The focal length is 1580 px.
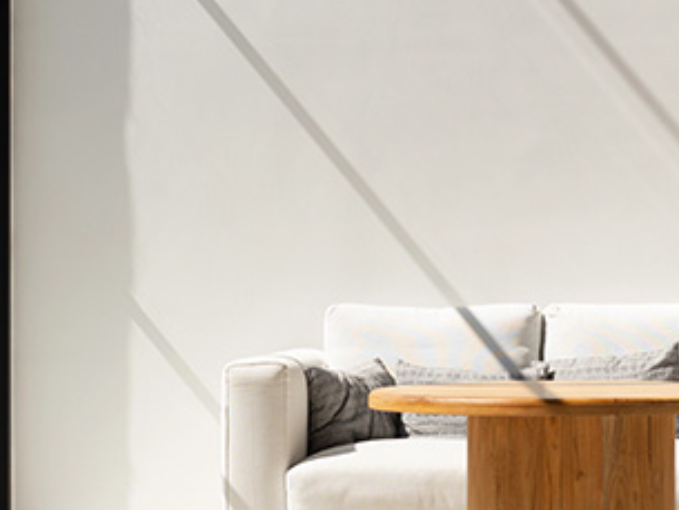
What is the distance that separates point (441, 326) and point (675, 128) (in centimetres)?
99

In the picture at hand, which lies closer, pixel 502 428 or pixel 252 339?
pixel 502 428

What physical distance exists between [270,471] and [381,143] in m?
1.36

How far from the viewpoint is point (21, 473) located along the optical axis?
5136 millimetres

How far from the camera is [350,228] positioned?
16.6ft

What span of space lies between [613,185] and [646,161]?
13 centimetres

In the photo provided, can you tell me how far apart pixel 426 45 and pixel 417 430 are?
51.3 inches

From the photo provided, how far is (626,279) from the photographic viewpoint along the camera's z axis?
494cm

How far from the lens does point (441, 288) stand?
5.03 m

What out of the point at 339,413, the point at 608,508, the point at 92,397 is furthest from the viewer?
the point at 92,397

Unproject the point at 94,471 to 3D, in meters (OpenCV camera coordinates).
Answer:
(-0.79, 0.70, 5.12)

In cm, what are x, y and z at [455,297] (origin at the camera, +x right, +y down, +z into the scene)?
(37, 13, 502)

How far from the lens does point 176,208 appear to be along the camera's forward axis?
513cm

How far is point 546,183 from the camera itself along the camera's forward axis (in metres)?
5.00

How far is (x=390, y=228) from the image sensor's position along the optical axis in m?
5.05

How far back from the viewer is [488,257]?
197 inches

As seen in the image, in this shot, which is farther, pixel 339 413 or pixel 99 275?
pixel 99 275

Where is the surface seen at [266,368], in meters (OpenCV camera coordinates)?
(-0.19, 0.30, 4.16)

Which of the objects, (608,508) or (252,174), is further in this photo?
(252,174)

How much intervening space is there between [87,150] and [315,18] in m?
0.84

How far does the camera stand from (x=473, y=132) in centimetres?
504

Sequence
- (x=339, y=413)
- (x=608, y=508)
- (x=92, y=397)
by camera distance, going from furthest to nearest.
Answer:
(x=92, y=397), (x=339, y=413), (x=608, y=508)

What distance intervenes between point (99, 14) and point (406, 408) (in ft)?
7.94
